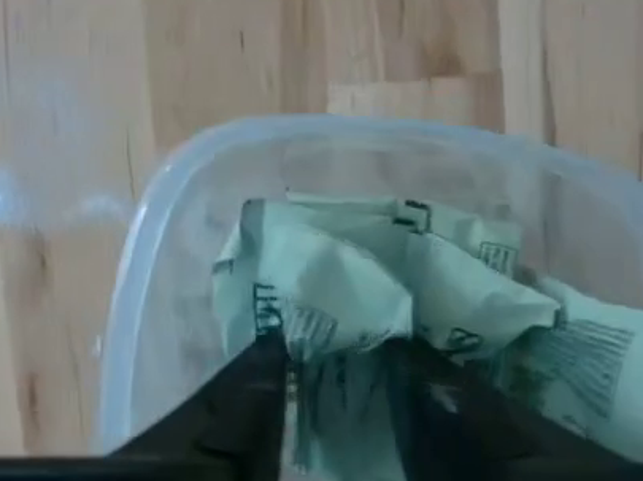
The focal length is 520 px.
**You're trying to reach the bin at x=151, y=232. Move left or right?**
left

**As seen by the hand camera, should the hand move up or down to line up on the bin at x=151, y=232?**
up

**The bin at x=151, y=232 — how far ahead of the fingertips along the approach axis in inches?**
about 1.2 inches

